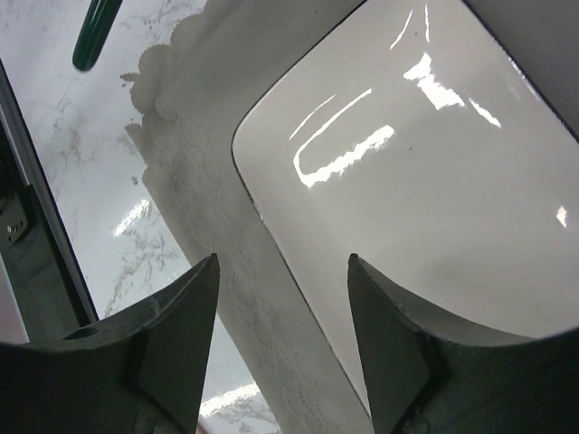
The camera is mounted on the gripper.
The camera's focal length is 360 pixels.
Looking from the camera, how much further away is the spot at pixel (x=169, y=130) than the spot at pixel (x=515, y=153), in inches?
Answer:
4.9
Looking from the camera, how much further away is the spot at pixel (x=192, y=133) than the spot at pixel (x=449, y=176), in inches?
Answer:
3.9
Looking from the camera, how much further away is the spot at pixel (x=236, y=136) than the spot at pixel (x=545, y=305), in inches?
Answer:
2.6
